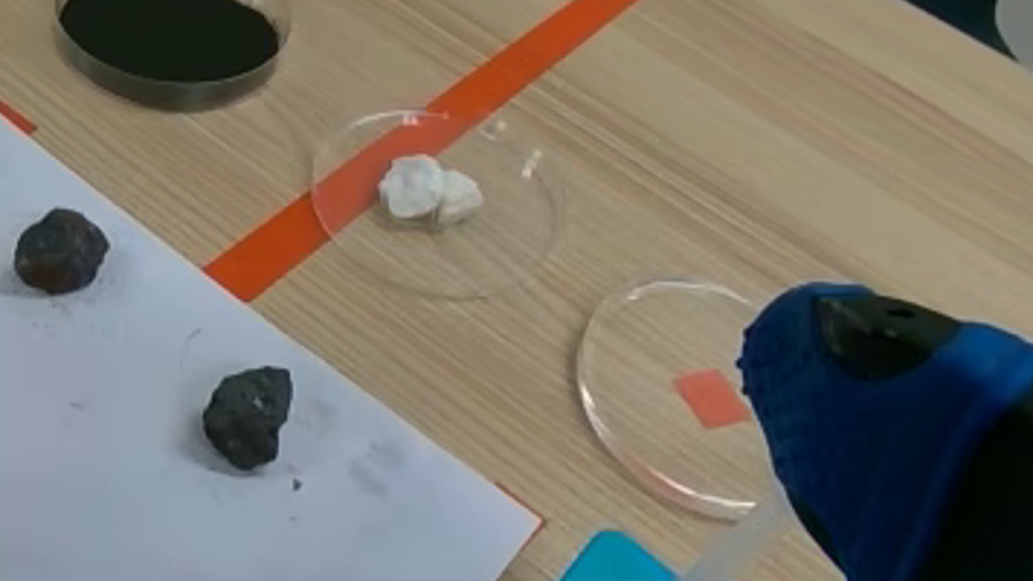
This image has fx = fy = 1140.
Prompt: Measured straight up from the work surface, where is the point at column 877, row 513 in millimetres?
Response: About 210 mm.

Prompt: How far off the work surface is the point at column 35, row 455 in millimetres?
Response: About 0 mm.

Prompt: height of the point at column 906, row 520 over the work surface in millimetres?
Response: About 212 mm.

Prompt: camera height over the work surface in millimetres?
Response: About 285 mm.

